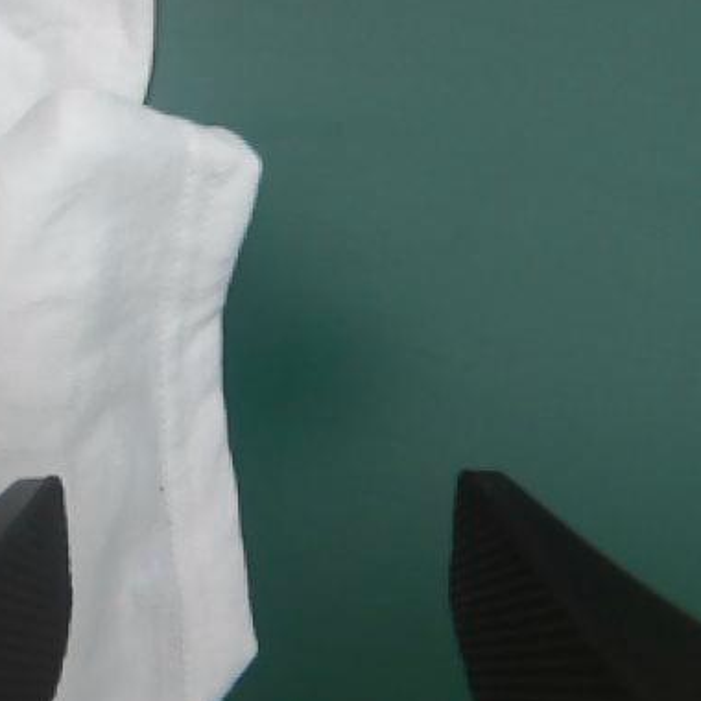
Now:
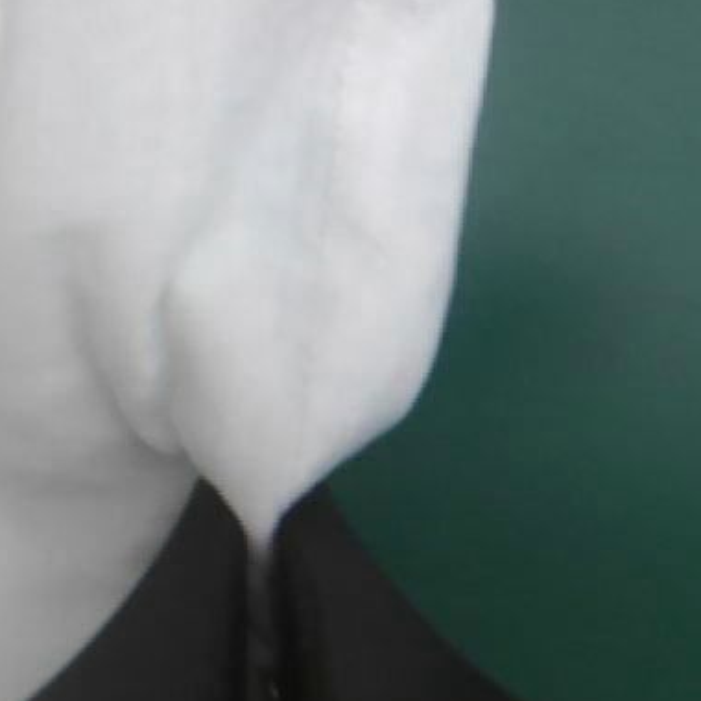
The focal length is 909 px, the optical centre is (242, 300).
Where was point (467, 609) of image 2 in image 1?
[281, 586]
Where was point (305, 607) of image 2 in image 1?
on the gripper
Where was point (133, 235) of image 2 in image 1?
[24, 306]
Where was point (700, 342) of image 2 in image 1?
[416, 373]
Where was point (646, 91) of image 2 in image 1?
[360, 208]
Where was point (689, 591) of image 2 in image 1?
[434, 558]
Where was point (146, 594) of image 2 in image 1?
on the gripper
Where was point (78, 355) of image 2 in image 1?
out of view
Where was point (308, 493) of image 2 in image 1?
on the gripper
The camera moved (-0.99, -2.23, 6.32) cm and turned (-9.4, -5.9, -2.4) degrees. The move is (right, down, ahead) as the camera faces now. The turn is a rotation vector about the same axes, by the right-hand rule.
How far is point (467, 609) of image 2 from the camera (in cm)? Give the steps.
Same point in image 1: (281, 586)
Lens distortion: small
With the camera's turn undone = (281, 586) rotated by (9.4, 5.9, 2.4) degrees = (364, 434)
Disparity in y = 434 − 609 = -175 px
Pixels from centre = 434 − 300 = 134 px
Depth = (focal length × move down − pixels from centre × move ahead) ÷ disparity = (909 × (-2.23) − 134 × 6.32) ÷ (-175) = (-2027.07 − 846.88) ÷ (-175) = -2873.95 ÷ (-175) = 16.4 cm
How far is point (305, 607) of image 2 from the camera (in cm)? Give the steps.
Same point in image 1: it moves with the camera, so can't triangulate
Depth ≈ 8.6 cm
